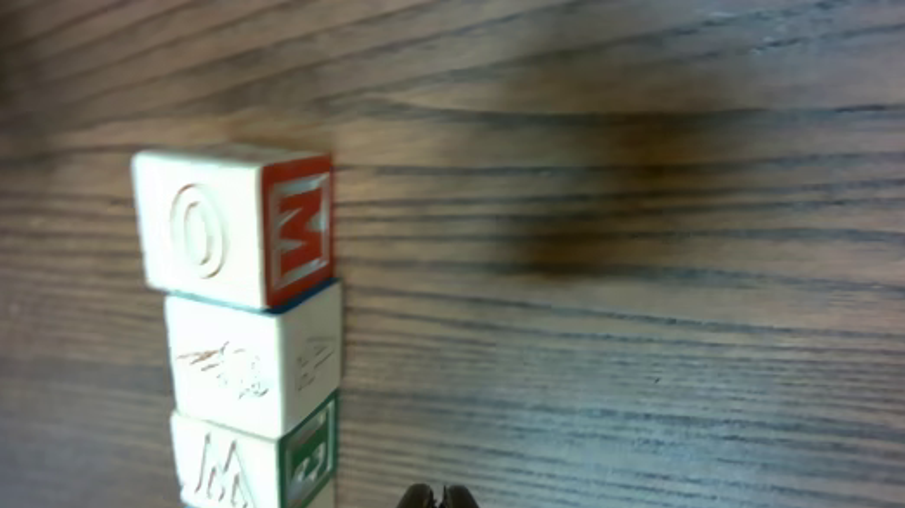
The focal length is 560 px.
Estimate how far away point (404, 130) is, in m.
0.124
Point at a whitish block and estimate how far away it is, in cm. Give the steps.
Location: (234, 200)
Edge pixels: (140, 229), (331, 225)
Size in pixels = √((331 - 140)² + (229 - 225)²) = 191 px
True size ≈ 4.0 cm
Depth = focal length × true size / size in pixels = 560 × 4.0 / 191 = 11.7 cm
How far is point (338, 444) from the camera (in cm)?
16.1
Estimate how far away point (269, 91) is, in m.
0.132
